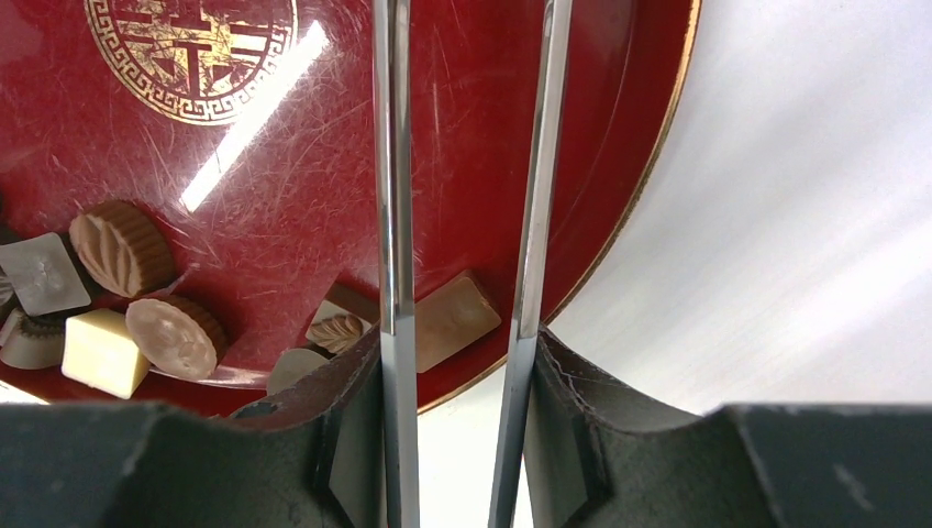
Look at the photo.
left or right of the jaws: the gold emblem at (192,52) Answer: left
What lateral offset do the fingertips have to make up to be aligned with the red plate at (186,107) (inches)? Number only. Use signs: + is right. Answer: -3.7
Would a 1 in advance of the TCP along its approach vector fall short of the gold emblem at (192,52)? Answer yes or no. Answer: yes
